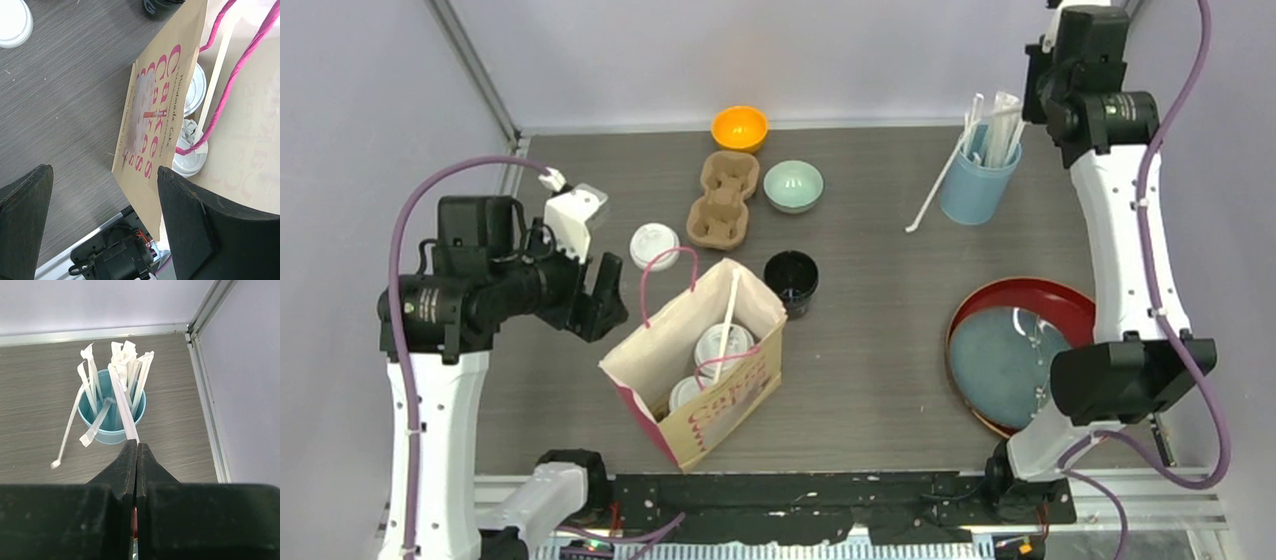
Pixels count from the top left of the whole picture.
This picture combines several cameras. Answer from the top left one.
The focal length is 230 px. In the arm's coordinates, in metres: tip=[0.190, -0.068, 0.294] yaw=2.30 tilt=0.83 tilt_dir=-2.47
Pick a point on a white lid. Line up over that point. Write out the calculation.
White lid: pixel (4, 20)
Where the gripper would land: (96, 143)
Gap right in the picture ≈ -0.153 m
Gap up in the picture ≈ 0.207 m
Picture right, in the arm's axes = (cos(yaw), sin(yaw)) = (cos(2.30), sin(2.30)) = (-0.666, 0.746)
Picture up, in the arm's axes = (-sin(yaw), cos(yaw)) = (-0.746, -0.666)
Move = gap right * picture right + gap up * picture up = -0.153 * (-0.666, 0.746) + 0.207 * (-0.746, -0.666) = (-0.053, -0.252) m
New position = tip + move = (0.190, -0.068) + (-0.053, -0.252) = (0.137, -0.320) m
Distance to move = sqrt((-0.053)^2 + (-0.252)^2) = 0.258 m
Already lined up (within 0.02 m)? 0.258 >= 0.02, so no
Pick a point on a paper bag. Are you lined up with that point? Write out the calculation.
Paper bag: pixel (153, 125)
Where the gripper would land: (96, 143)
Gap right in the picture ≈ 0.056 m
Gap up in the picture ≈ 0.029 m
Picture right, in the arm's axes = (cos(yaw), sin(yaw)) = (cos(2.30), sin(2.30)) = (-0.666, 0.746)
Picture up, in the arm's axes = (-sin(yaw), cos(yaw)) = (-0.746, -0.666)
Move = gap right * picture right + gap up * picture up = 0.056 * (-0.666, 0.746) + 0.029 * (-0.746, -0.666) = (-0.059, 0.022) m
New position = tip + move = (0.190, -0.068) + (-0.059, 0.022) = (0.131, -0.046) m
Distance to move = sqrt((-0.059)^2 + 0.022^2) = 0.063 m
Lined up (within 0.02 m)? 0.063 >= 0.02, so no
